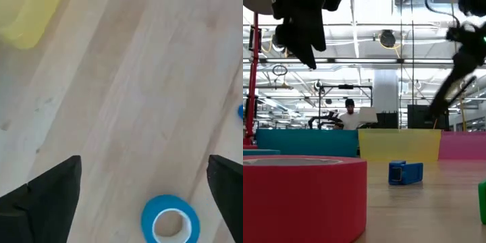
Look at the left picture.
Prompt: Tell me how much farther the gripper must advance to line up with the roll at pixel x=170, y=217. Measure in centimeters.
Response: 10.7cm

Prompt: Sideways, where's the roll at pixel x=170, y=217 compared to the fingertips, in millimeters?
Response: Right by 46mm

